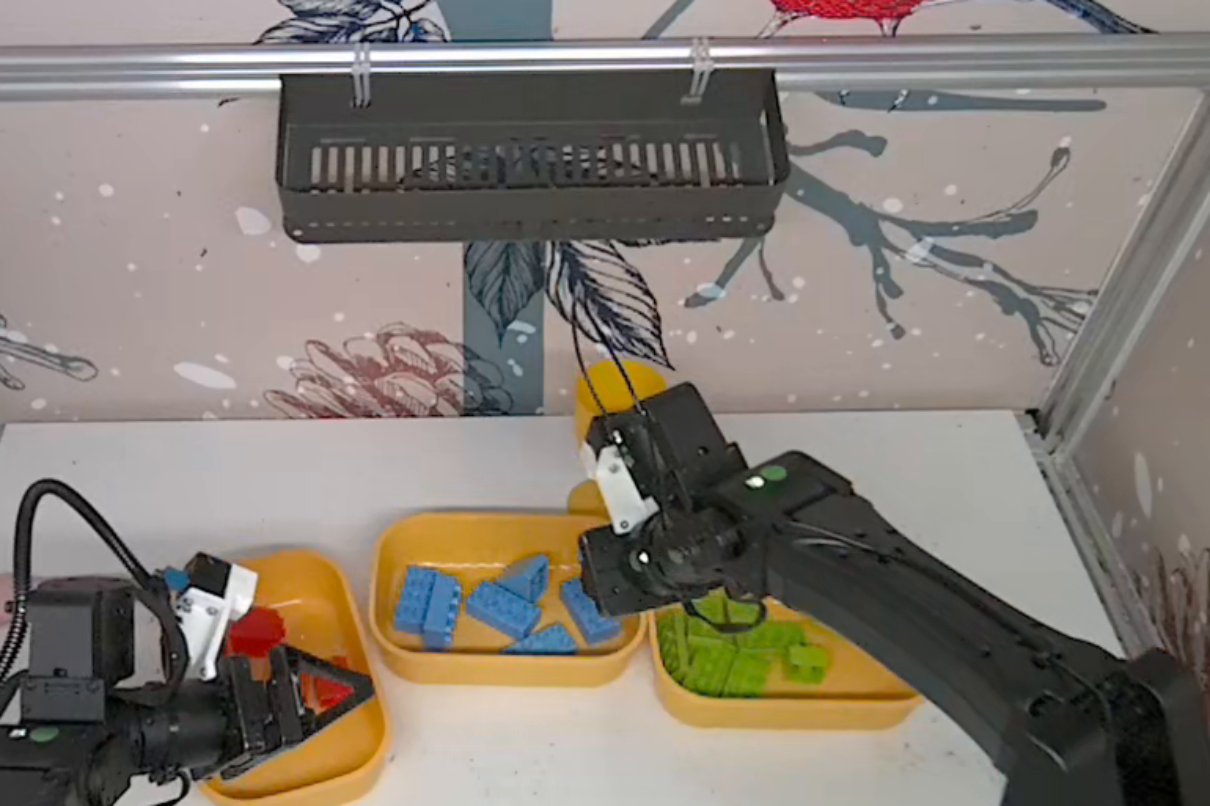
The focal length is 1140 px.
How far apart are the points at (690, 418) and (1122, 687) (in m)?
0.293
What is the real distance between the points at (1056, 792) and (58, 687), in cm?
52.8
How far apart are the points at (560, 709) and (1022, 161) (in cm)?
66.6
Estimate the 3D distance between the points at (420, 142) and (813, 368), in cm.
52.8
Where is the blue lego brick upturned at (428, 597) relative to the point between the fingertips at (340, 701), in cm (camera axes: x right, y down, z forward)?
5.7, -5.9, 24.6
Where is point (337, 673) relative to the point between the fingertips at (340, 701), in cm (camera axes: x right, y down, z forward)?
0.3, -2.7, -5.2
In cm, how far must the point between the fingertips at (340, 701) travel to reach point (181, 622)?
12.7
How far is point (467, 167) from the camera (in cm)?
109.8
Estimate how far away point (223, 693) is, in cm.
74.6
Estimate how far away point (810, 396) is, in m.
1.280
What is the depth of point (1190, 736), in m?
0.520
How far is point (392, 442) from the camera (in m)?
1.277
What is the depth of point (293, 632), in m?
1.066
